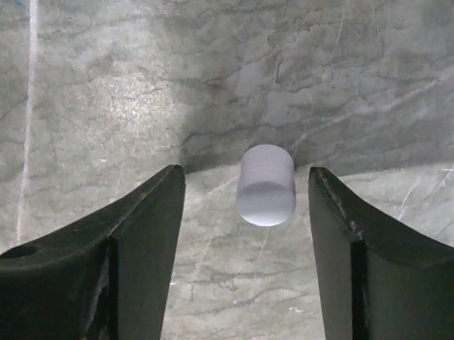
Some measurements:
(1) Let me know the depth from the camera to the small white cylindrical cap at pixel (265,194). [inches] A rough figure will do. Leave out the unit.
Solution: 5
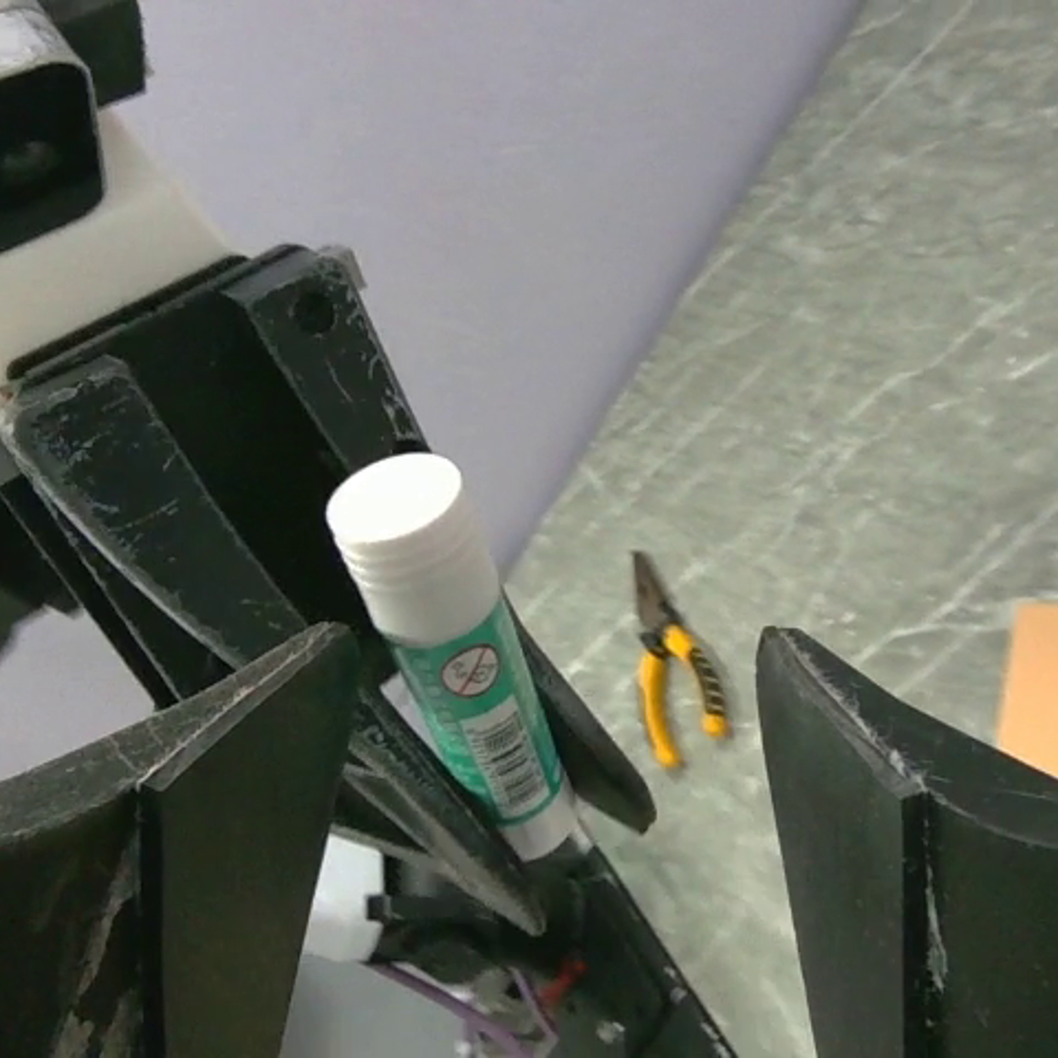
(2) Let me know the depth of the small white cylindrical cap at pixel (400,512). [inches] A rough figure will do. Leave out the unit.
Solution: 5
